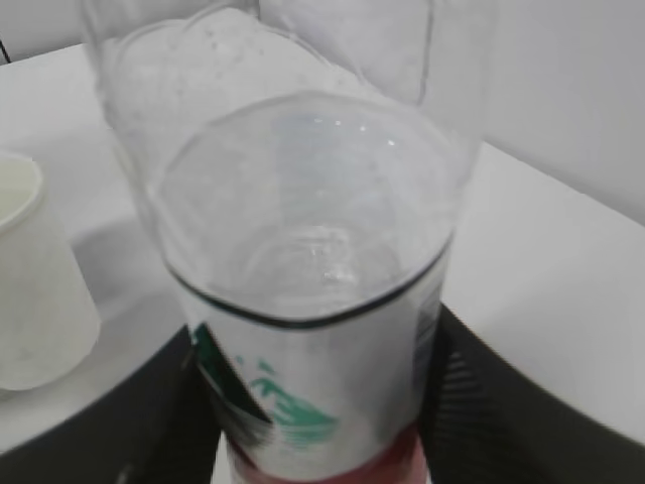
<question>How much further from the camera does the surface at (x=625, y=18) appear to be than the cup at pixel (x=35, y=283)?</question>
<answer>Along the optical axis, the surface at (x=625, y=18) is offset behind the cup at pixel (x=35, y=283) by 4.7 cm.</answer>
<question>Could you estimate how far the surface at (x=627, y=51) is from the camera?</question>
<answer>In camera coordinates, the surface at (x=627, y=51) has a depth of 28.8 cm.</answer>
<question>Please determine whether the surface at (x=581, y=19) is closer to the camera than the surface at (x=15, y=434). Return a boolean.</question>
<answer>False</answer>
